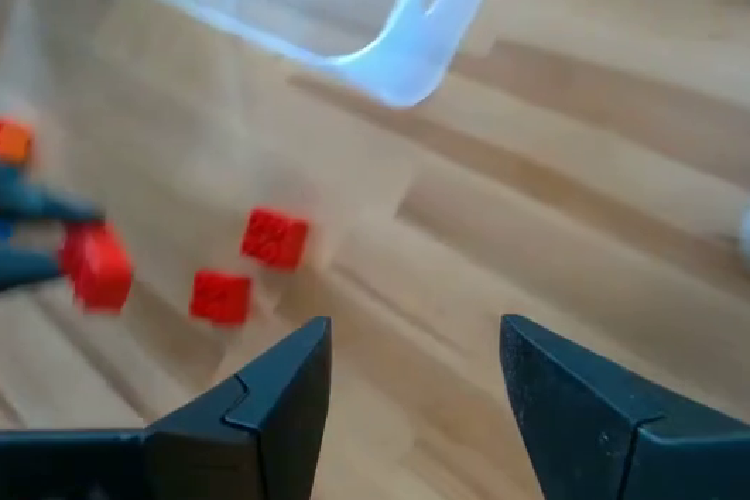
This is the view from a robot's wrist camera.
will need to grip the red block at pixel (95,269), how wide is it
I need it in mm. No need to be exact. 41mm
what is distance of the red block at pixel (95,269) to the camera
I need it in mm. No need to be exact. 242mm
